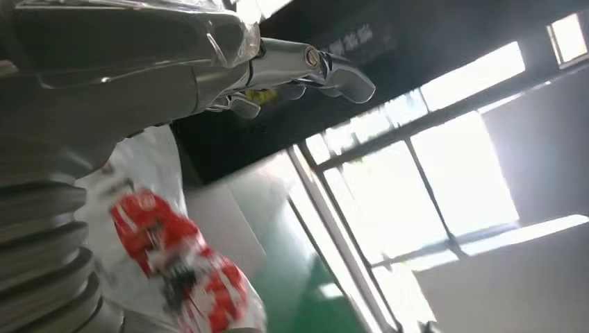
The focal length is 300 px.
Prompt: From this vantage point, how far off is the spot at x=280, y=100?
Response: Approximately 343 millimeters.

